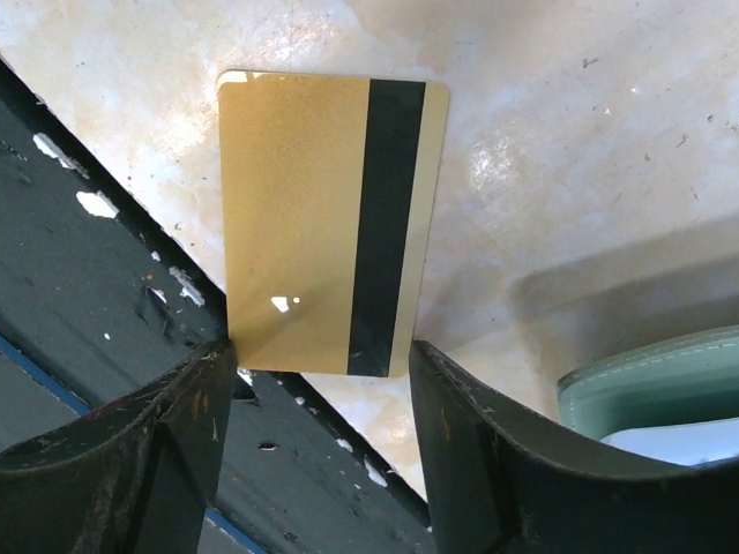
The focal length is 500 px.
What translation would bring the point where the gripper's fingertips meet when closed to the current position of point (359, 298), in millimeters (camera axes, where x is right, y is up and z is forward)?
(13, 15, -6)

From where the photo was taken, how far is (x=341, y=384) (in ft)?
0.518

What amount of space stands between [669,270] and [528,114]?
0.197 feet

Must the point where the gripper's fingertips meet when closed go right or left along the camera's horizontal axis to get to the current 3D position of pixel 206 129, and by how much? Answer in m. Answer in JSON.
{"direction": "left", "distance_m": 0.024}

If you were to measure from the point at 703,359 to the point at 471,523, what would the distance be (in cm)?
6.9

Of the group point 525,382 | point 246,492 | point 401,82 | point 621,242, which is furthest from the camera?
point 246,492

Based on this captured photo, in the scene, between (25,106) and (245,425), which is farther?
(245,425)

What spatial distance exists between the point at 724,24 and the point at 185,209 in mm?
130

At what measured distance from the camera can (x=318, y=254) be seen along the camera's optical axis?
13.5cm

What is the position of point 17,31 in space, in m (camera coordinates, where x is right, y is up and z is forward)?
(-0.081, 0.056, 0.108)

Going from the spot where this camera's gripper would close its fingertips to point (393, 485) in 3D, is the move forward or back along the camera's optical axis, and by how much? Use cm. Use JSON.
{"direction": "forward", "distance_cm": 3.2}

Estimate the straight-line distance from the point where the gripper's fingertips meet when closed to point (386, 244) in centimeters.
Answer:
3.9

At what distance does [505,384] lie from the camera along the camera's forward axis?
0.158m

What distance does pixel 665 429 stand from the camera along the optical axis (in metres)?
0.120

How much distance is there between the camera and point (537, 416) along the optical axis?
9.1cm

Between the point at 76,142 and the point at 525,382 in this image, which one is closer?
the point at 76,142

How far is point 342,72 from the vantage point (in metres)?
0.114

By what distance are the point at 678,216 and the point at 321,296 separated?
95 millimetres

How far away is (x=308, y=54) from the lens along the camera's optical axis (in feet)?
0.367

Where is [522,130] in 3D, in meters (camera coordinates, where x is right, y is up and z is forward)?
(0.036, 0.035, 0.121)

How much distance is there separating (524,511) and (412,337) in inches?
3.43

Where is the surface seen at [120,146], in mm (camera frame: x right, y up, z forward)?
(-63, 33, 121)

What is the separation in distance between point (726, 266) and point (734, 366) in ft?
0.117

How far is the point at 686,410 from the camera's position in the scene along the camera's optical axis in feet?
0.393

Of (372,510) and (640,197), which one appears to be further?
(372,510)

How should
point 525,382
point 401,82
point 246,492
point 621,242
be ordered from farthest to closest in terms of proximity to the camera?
point 246,492 > point 525,382 > point 621,242 > point 401,82

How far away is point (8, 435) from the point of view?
15.8 cm
